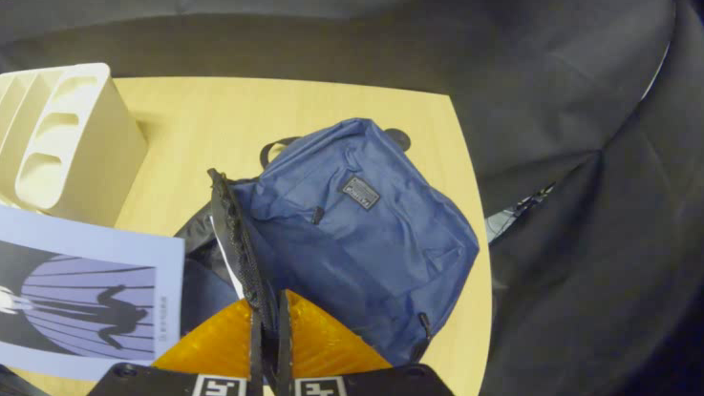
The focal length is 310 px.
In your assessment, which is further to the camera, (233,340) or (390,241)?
(390,241)

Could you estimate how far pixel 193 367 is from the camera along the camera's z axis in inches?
2.87

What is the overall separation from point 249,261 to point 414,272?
28.4 centimetres

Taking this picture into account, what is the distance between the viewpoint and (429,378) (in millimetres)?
74

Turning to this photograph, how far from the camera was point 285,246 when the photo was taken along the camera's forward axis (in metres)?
0.361

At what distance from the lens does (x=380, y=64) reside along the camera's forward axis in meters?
0.517

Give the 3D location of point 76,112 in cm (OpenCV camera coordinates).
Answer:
(-34.4, -12.8, 27.3)

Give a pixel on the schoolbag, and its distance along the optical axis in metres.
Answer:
(365, 232), 0.392 metres

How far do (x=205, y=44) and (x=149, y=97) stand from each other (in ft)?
0.585

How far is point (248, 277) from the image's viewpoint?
5.29 inches

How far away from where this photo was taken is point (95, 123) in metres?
0.286

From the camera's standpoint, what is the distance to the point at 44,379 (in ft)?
0.697

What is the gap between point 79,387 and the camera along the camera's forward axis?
0.235m

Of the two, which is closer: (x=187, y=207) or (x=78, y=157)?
(x=78, y=157)

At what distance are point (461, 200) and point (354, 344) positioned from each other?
44.0cm

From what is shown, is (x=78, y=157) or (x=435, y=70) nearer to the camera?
(x=78, y=157)

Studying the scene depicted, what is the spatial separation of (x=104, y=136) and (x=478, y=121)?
2.139 ft

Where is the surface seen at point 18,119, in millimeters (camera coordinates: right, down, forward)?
(-505, -140, 262)

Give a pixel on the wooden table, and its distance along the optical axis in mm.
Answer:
[254,113], 519 mm
